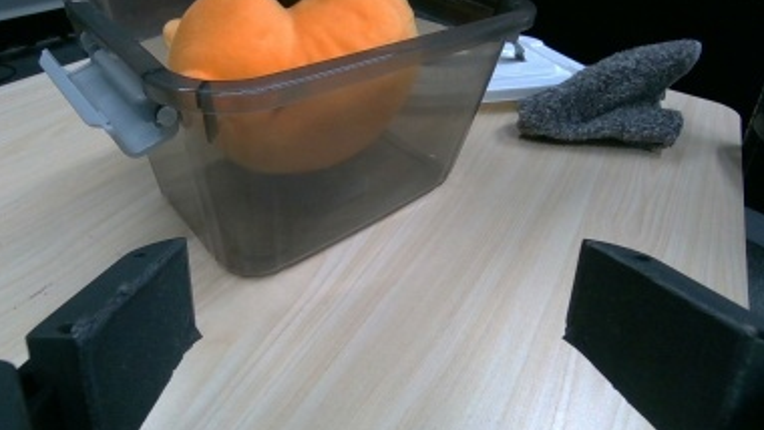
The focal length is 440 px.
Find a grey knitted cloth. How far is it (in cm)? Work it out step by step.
Location: (600, 107)
Endpoints: (605, 140), (611, 54)
Size in the image = sqrt((611 - 605)^2 + (140 - 54)^2) = 86 px
Physical size: about 7.8 cm
Distance from the camera = focal length * physical size / size in the image = 440 * 7.8 / 86 = 39.9 cm
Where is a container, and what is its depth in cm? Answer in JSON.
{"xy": [272, 207], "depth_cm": 22.4}
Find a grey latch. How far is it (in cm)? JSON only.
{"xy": [101, 87], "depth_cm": 20.0}
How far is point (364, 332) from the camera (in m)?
0.237
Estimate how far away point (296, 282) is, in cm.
25.9
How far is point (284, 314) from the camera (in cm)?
24.2
